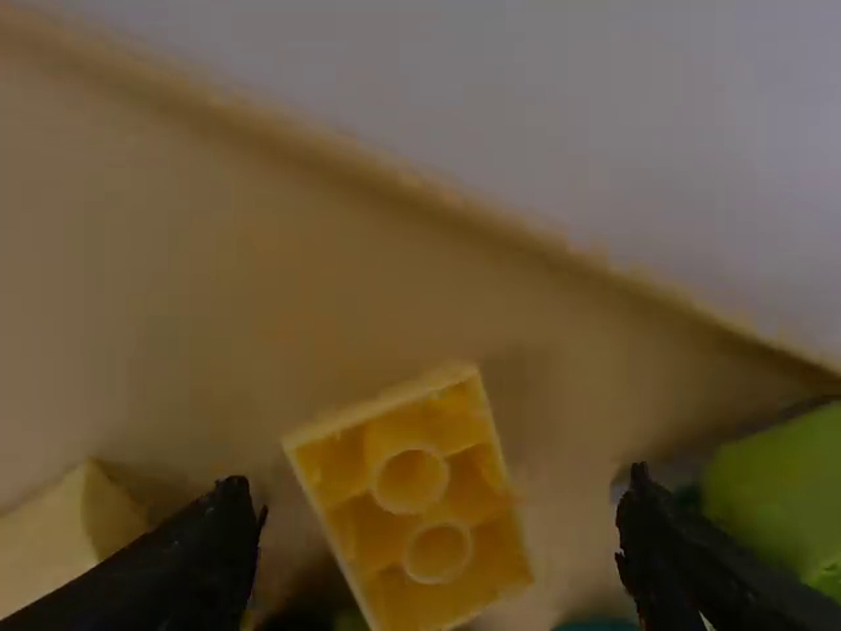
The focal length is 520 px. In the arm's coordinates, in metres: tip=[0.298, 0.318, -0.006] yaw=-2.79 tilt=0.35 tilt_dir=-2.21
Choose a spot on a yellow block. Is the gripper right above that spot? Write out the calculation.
Yellow block: pixel (409, 479)
Going straight down, the gripper lands at: (434, 506)
Gap right in the image ≈ -0.005 m
Gap up in the image ≈ 0.007 m
Image right, in the arm's axes = (cos(yaw), sin(yaw)) = (cos(-2.79), sin(-2.79)) = (-0.939, -0.344)
Image up, in the arm's axes = (-sin(yaw), cos(yaw)) = (0.344, -0.939)
Move = gap right × image right + gap up × image up = -0.005 × (-0.939, -0.344) + 0.007 × (0.344, -0.939) = (0.007, -0.005) m
Target = tip + move = (0.298, 0.318) + (0.007, -0.005) = (0.305, 0.313) m
Length of the move = √(0.007² + (-0.005)²) = 0.009 m
Lined up (within 0.02 m)? 0.009 < 0.02, so yes
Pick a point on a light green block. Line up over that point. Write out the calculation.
Light green block: pixel (782, 494)
Going straight down, the gripper lands at: (434, 506)
Gap right in the image ≈ 0.064 m
Gap up in the image ≈ 0.000 m
Image right, in the arm's axes = (cos(yaw), sin(yaw)) = (cos(-2.79), sin(-2.79)) = (-0.939, -0.344)
Image up, in the arm's axes = (-sin(yaw), cos(yaw)) = (0.344, -0.939)
Move = gap right × image right + gap up × image up = 0.064 × (-0.939, -0.344) + 0.000 × (0.344, -0.939) = (-0.060, -0.022) m
Target = tip + move = (0.298, 0.318) + (-0.060, -0.022) = (0.238, 0.296) m
Length of the move = √((-0.060)² + (-0.022)²) = 0.064 m
Lined up before moving (within 0.02 m)? 0.064 ≥ 0.02, so no
